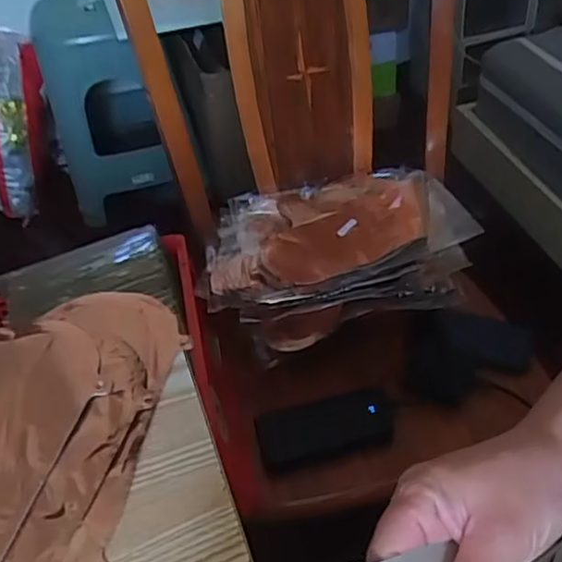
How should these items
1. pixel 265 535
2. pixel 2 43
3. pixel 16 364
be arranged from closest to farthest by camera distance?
1. pixel 16 364
2. pixel 265 535
3. pixel 2 43

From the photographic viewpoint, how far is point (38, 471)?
36.3cm

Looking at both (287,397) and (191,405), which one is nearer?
(191,405)

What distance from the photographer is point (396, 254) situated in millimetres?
787

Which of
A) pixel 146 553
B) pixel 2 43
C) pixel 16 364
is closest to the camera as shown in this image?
pixel 146 553

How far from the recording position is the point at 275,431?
723 millimetres

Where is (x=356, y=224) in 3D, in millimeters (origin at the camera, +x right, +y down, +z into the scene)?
(106, -77, 863)

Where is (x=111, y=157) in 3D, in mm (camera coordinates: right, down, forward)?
(-479, -347, 1872)

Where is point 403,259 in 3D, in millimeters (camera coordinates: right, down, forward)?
(157, -27, 784)

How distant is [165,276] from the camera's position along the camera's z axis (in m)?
0.781

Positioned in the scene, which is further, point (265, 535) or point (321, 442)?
point (321, 442)

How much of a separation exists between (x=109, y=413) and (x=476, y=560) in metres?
0.233

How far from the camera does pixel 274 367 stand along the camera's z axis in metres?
0.786

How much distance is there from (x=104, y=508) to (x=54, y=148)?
79.97 inches

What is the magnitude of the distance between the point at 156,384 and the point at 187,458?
64 mm

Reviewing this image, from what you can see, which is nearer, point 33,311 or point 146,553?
point 146,553

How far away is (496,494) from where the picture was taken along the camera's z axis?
0.263 metres

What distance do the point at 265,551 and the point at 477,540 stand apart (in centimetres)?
43.4

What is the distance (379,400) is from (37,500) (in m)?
0.497

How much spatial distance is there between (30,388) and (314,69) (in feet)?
2.177

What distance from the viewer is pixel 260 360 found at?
2.656 ft

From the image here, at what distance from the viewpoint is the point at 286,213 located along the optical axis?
903mm

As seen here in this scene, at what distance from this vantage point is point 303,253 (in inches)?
33.03
